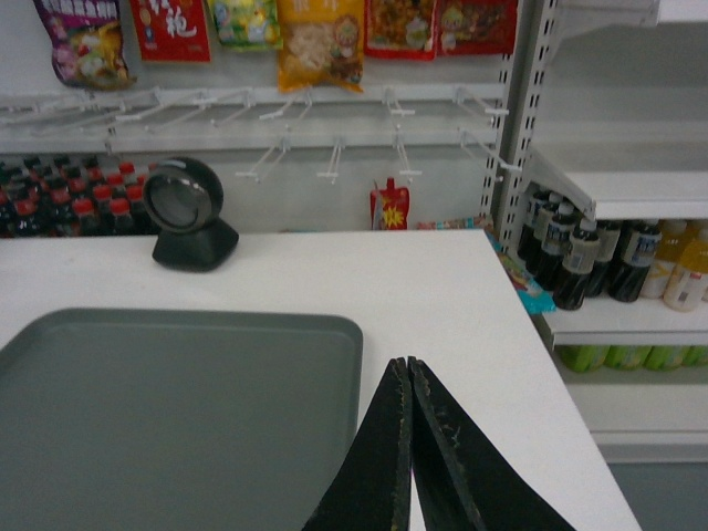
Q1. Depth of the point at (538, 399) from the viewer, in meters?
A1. 0.399 m

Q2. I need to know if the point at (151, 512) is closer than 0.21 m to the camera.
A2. no

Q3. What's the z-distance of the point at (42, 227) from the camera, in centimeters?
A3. 88.9 cm

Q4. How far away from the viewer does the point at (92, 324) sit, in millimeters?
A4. 475 mm

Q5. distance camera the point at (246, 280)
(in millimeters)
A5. 551 mm

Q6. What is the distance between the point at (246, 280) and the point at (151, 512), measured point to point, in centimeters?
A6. 28.8 cm

